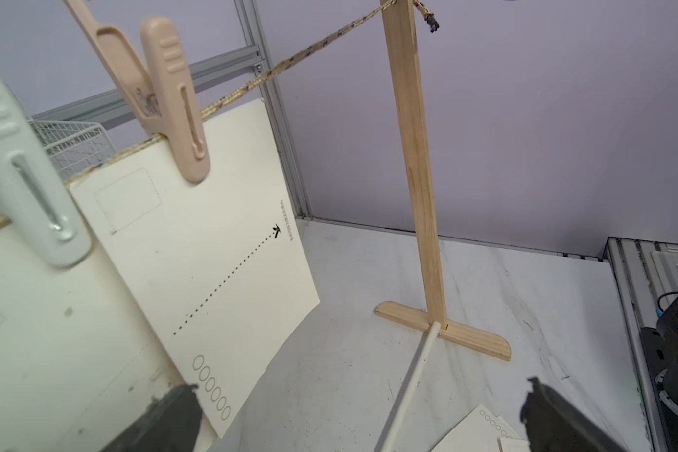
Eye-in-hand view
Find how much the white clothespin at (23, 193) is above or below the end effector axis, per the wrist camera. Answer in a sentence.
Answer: Jog 5.1 cm up.
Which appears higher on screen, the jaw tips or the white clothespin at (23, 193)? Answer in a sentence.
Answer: In the image, the white clothespin at (23, 193) appears higher than the jaw tips.
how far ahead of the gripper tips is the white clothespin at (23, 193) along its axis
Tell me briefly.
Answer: Around 2.5 cm to go.
